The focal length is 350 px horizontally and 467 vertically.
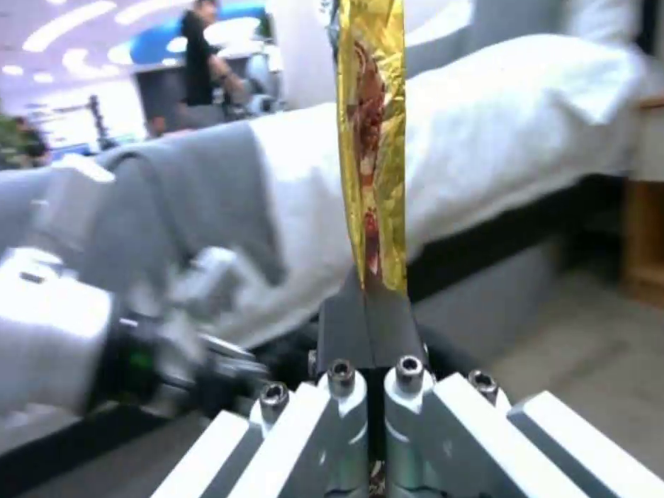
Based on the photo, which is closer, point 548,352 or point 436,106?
point 436,106

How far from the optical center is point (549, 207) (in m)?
0.928

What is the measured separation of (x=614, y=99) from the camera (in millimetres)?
744

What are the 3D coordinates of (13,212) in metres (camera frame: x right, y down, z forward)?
(-0.431, -0.037, 0.471)

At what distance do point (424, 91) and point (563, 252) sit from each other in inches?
28.67

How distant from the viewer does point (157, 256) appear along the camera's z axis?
53.3 centimetres

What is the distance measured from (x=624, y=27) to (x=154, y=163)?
1.313 m

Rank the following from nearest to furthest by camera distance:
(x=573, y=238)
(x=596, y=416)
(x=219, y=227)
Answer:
(x=219, y=227), (x=596, y=416), (x=573, y=238)

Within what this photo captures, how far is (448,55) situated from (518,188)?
2.549ft

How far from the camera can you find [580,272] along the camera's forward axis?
1178mm

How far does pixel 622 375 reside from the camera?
0.779 meters

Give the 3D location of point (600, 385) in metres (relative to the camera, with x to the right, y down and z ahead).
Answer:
(0.598, 0.227, 0.768)

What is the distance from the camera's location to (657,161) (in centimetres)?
88.7

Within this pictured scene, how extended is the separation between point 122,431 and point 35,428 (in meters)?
0.116

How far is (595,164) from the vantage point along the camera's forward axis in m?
0.895

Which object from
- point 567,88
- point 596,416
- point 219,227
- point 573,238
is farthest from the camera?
point 573,238

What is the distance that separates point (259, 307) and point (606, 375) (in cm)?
78.7

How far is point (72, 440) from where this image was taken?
55.4 cm

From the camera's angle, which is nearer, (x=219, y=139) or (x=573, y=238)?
(x=219, y=139)

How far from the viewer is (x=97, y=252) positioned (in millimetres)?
504

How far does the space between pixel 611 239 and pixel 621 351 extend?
638 mm

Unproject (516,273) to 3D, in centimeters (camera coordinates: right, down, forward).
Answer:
(49.6, 5.0, 93.0)
